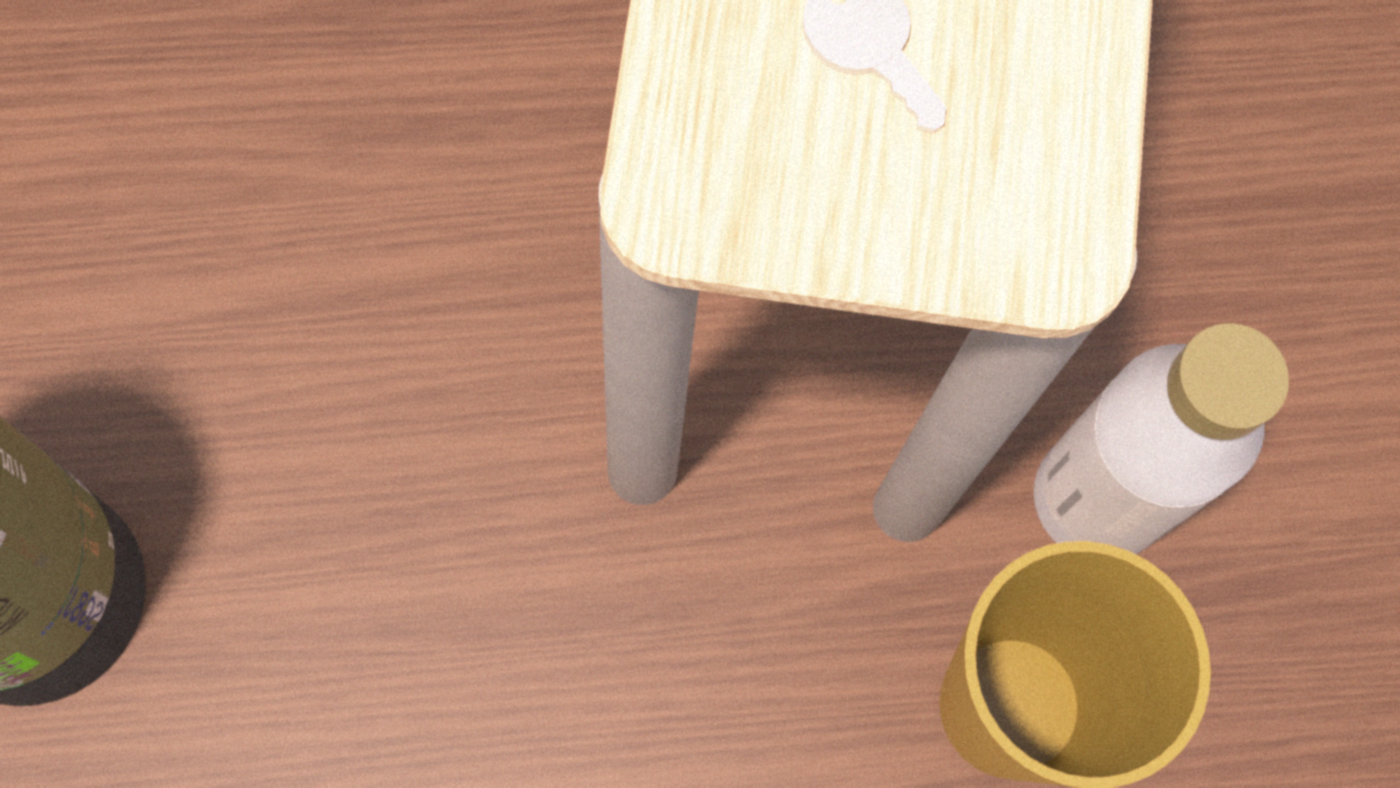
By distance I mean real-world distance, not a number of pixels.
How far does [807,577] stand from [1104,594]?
0.113 meters

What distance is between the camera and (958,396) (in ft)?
1.568

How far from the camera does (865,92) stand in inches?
15.73

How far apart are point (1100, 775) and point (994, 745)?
31 mm

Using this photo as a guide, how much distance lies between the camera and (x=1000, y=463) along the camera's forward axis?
25.09 inches

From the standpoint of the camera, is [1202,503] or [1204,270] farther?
[1204,270]

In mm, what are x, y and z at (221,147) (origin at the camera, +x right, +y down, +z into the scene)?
(-174, -90, 659)

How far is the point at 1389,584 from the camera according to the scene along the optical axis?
63.1 centimetres

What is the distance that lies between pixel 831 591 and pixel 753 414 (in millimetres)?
68

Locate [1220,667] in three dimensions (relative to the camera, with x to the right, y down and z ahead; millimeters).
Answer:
(178, 94, 620)

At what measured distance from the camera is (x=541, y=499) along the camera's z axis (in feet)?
2.057

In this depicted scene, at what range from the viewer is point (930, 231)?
391 mm

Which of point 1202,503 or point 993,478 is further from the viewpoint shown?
point 993,478

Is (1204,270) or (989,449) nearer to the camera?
(989,449)

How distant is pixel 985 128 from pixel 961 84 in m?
0.012

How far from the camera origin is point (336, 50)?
2.204 feet

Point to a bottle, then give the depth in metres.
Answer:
(1162, 439), 0.518 metres

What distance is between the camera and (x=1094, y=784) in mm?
503
